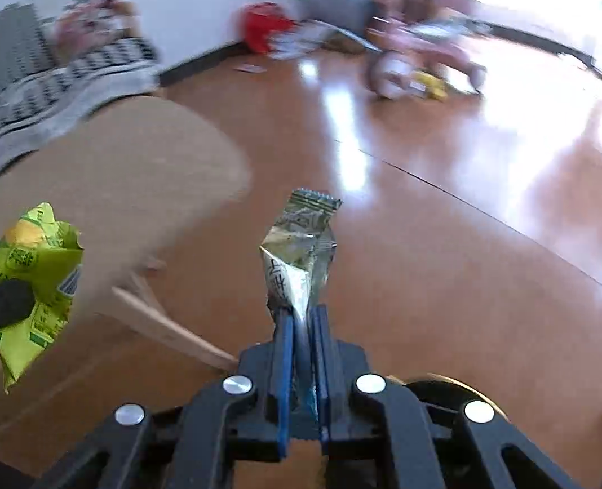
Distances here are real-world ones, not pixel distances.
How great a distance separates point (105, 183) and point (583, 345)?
3.340 ft

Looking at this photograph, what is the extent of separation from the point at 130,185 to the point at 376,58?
1.232m

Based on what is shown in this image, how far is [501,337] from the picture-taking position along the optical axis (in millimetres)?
659

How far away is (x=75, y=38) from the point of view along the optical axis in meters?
0.977

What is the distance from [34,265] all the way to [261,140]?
123.0 centimetres

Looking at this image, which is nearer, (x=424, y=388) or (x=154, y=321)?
(x=424, y=388)

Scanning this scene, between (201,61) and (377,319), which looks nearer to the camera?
(377,319)

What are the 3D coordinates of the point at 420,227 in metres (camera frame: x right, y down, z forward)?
(0.324, -0.044, 0.899)

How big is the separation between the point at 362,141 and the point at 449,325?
0.755 meters

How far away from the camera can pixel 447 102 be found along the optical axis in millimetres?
1369

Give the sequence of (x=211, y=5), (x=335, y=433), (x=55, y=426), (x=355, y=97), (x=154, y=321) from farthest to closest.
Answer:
(x=211, y=5)
(x=355, y=97)
(x=55, y=426)
(x=154, y=321)
(x=335, y=433)

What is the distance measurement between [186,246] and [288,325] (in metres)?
0.897

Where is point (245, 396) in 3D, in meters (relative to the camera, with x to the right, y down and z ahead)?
(-0.013, 0.035, 0.073)

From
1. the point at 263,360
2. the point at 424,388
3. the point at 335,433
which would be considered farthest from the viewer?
the point at 424,388

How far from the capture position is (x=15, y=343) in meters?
0.111

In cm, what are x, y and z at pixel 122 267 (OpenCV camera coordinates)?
(-18.3, 2.4, 32.0)

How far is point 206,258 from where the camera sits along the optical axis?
0.905 metres

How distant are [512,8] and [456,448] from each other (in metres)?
3.233

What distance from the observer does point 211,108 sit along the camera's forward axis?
1.547 meters

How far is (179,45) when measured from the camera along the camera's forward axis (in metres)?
1.808

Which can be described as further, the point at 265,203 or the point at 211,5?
the point at 211,5

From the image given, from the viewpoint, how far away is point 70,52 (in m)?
1.057

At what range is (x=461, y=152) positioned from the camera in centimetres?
110.8
